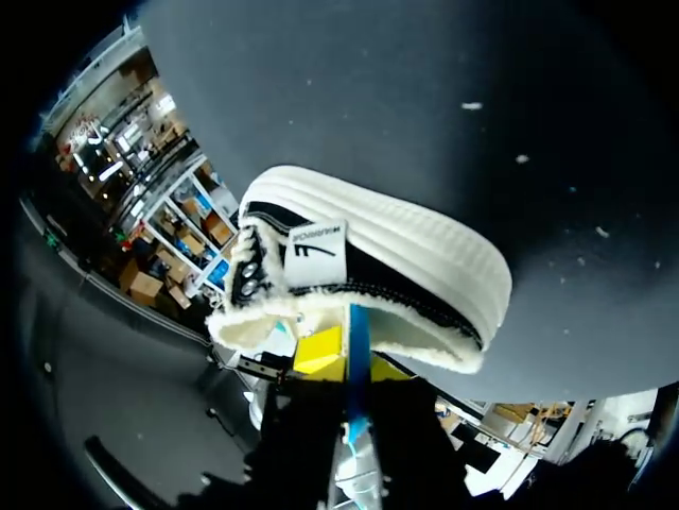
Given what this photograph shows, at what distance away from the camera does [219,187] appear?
206.2 cm

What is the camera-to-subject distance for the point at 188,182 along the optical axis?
175.0 centimetres

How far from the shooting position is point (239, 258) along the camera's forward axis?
150 mm

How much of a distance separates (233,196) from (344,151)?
451 mm

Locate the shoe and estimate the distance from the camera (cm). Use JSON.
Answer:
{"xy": [393, 260], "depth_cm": 9.8}

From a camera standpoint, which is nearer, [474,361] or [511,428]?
[474,361]

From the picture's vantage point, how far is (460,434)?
7.072 feet

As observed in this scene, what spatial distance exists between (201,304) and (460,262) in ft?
13.866

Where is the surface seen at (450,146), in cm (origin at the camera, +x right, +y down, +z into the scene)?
(3.5, -4.6, 6.7)

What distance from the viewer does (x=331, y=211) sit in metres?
0.122

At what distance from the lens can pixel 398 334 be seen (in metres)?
0.134

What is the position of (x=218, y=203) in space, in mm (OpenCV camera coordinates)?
(-1494, -743, 2040)

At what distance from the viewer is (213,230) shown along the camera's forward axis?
2.390 metres

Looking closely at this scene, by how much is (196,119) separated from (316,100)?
0.278 metres

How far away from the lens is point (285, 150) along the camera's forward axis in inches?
5.67

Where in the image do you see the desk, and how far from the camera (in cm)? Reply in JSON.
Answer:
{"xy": [371, 97], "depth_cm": 6.9}

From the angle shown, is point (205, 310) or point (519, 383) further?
point (205, 310)

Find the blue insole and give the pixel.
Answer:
[359, 335]

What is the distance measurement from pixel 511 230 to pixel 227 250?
264.2cm

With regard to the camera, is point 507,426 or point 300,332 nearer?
point 300,332
